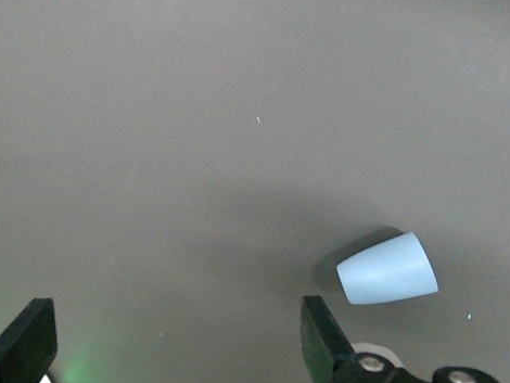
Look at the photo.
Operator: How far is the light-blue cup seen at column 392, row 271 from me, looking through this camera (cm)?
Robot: 50.4
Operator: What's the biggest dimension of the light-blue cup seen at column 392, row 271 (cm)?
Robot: 10.7
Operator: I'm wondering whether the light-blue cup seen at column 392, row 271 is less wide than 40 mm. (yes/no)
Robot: no
